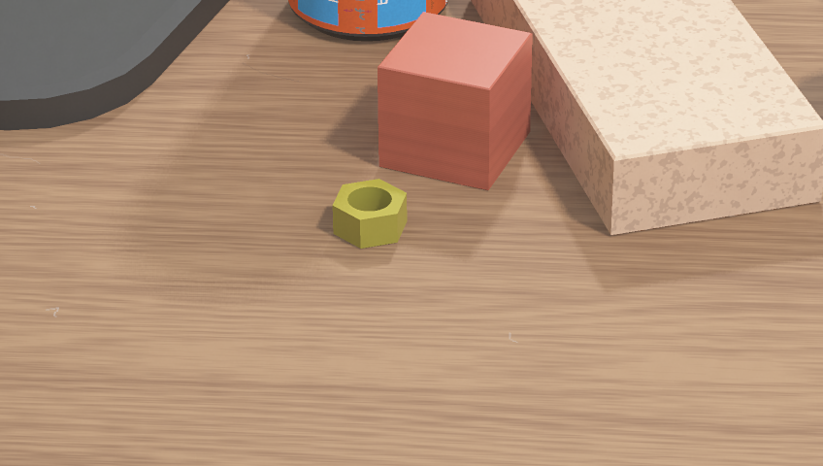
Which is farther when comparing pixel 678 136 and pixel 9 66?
pixel 9 66

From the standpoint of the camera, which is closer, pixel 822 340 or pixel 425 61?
pixel 822 340

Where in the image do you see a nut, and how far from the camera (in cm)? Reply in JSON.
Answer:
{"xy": [370, 214], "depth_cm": 76.5}

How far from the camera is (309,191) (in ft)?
2.602

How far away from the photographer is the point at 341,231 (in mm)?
771

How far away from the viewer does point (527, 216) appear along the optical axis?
78.2cm

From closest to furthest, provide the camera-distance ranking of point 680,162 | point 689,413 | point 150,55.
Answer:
point 689,413 → point 680,162 → point 150,55

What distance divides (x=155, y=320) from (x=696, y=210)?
160 mm

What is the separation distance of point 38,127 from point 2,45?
49 mm

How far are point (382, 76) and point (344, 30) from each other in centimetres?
7.9

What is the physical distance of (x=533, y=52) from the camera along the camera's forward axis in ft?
2.698

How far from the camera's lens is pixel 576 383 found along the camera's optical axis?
715mm

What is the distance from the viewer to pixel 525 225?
77.7cm

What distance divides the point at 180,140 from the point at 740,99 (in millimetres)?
171

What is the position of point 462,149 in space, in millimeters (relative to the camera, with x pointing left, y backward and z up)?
(-15, -788, 24)

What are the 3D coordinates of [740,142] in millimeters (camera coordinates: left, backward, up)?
(-94, -766, 26)

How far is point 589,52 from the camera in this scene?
80.6 centimetres

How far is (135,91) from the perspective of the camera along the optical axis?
83.7 centimetres
